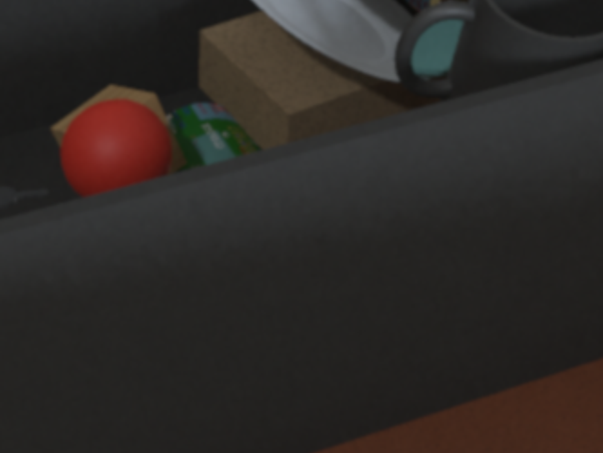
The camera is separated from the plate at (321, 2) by 87.4 cm.
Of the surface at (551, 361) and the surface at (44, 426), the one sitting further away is the surface at (551, 361).
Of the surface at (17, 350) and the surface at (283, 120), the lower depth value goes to the surface at (17, 350).
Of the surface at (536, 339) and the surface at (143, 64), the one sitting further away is the surface at (143, 64).
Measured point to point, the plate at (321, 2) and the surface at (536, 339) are 27.2 cm apart.
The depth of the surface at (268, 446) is 72.8 cm.
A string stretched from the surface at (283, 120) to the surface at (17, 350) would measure 28.7 cm.
